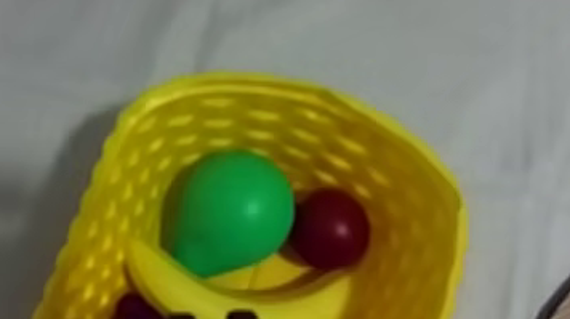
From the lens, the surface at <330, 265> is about 38 cm away.
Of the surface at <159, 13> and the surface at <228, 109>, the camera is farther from the surface at <159, 13>.
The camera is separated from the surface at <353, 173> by 38 cm.
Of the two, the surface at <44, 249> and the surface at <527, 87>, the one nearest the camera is the surface at <44, 249>.
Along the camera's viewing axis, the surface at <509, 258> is 42 cm out.
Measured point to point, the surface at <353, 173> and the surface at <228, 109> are 9 cm apart.
